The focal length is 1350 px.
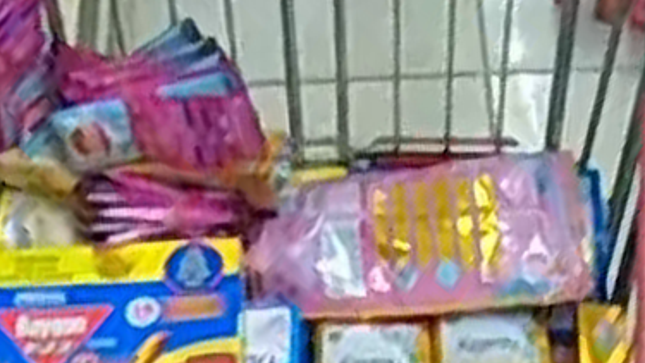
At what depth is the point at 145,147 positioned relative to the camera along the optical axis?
0.744 m

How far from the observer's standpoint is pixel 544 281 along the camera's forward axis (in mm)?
748

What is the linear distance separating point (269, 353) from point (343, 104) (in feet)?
0.580

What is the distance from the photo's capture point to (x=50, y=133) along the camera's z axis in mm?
768

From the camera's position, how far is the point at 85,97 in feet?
2.449

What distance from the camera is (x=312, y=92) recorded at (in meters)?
0.822

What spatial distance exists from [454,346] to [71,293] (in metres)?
0.208

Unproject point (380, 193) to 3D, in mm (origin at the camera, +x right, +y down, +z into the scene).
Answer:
(34, 7, 787)

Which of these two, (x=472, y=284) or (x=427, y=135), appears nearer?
(x=472, y=284)

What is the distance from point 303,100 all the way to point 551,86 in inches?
5.92

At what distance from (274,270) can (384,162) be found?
4.67 inches

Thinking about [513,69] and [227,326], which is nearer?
[227,326]

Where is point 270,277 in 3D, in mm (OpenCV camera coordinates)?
(-29, 54, 762)

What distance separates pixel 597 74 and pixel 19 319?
0.355 m

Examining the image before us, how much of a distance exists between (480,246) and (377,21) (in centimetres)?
14.0

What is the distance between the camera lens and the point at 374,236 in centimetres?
77.3

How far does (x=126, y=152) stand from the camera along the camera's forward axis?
2.445 feet

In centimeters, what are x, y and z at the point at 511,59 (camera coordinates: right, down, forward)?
(11.0, -7.1, 78.0)

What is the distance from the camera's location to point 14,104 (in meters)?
0.767

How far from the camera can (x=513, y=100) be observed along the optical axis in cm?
80.5
